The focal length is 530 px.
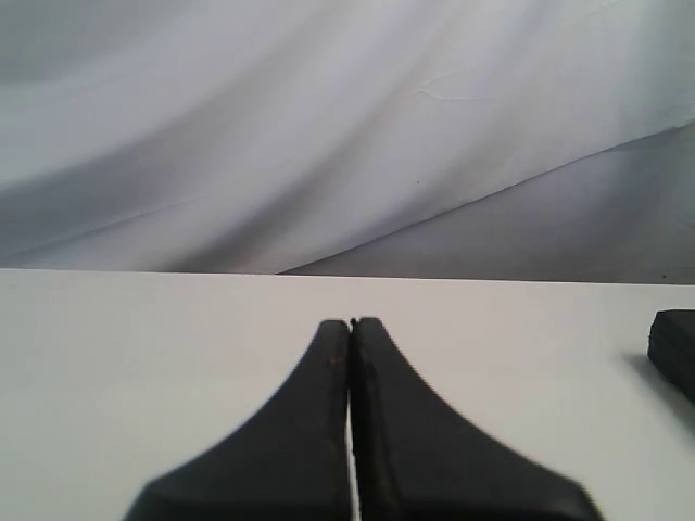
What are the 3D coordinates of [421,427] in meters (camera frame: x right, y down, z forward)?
(0.010, 0.026, 0.073)

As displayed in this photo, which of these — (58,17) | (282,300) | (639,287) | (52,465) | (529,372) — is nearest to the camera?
(52,465)

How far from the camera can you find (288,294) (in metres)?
0.666

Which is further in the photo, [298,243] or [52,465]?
[298,243]

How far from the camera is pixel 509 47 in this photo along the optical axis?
0.893m

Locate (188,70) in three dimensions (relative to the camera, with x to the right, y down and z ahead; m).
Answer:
(-0.253, -0.268, 0.866)

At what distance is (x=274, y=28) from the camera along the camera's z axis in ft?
2.813

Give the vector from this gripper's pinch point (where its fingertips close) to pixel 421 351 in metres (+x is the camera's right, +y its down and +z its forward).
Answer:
(0.077, 0.087, 0.436)

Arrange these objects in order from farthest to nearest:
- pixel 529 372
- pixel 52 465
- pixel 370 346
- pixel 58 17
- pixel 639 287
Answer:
1. pixel 58 17
2. pixel 639 287
3. pixel 529 372
4. pixel 52 465
5. pixel 370 346

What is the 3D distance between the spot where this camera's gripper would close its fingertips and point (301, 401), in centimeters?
4.1

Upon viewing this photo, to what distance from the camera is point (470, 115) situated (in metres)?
0.924

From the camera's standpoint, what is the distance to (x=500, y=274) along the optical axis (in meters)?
1.037

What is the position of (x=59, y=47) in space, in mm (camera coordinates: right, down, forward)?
(-452, -299, 853)

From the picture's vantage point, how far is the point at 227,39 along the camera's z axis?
858mm

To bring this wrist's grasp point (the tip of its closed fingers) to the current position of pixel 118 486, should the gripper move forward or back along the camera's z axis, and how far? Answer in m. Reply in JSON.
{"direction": "forward", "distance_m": 0.259}

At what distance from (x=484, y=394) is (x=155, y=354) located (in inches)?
12.57

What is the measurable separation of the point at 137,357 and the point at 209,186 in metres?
0.451

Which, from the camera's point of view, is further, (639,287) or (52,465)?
(639,287)

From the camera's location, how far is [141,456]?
0.406m

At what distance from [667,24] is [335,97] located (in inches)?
21.99

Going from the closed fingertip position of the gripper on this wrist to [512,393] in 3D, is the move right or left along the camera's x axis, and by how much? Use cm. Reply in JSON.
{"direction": "right", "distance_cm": 15.0}

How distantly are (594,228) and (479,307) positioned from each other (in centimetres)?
48.1

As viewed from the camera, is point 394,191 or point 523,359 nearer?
point 523,359

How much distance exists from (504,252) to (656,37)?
0.437 metres

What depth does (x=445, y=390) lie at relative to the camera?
49.2 centimetres

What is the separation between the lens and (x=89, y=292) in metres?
0.657

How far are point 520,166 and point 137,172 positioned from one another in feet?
2.193
